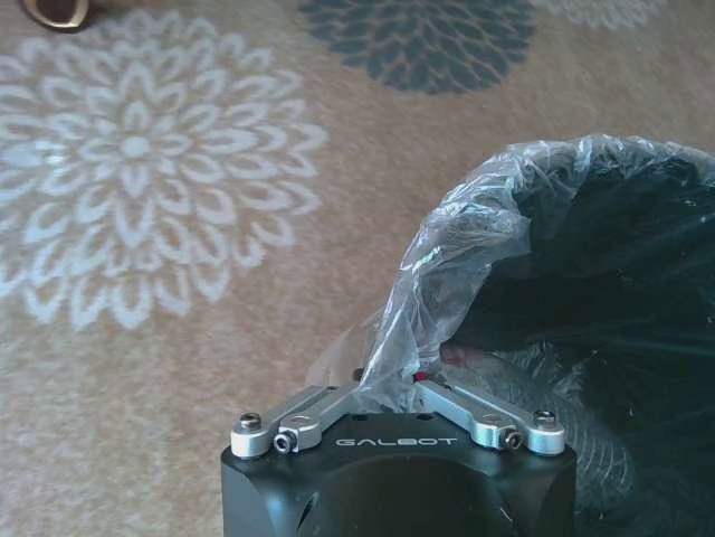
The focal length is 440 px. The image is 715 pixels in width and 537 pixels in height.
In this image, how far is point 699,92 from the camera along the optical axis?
695 mm

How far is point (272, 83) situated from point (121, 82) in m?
0.190

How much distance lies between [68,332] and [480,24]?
2.313ft

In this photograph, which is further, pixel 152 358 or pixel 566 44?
pixel 566 44

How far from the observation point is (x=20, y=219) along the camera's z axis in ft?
1.562

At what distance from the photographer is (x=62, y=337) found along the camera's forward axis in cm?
43.9

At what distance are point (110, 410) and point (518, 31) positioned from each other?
2.495 feet

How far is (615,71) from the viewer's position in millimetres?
687

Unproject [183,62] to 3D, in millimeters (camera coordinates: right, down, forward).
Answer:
(-234, -283, 582)

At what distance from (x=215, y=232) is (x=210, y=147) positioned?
11.7cm

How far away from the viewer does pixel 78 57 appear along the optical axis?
56.2 cm

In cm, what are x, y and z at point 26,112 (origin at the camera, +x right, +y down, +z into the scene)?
(-39.9, -19.5, 52.3)

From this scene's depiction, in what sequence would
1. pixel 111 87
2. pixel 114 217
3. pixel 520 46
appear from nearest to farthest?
pixel 114 217 < pixel 111 87 < pixel 520 46

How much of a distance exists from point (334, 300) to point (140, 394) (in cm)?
21.7

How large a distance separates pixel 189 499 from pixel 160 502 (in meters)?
0.025

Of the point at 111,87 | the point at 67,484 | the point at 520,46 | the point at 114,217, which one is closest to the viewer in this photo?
the point at 67,484

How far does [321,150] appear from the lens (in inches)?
22.12

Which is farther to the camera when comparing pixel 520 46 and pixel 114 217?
pixel 520 46

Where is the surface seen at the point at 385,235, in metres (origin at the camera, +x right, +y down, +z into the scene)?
(0.032, -0.047, 0.531)

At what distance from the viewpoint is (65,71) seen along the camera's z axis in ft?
1.811

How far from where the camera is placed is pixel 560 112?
641 millimetres

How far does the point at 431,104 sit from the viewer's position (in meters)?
0.613

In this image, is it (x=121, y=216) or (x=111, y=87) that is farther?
(x=111, y=87)
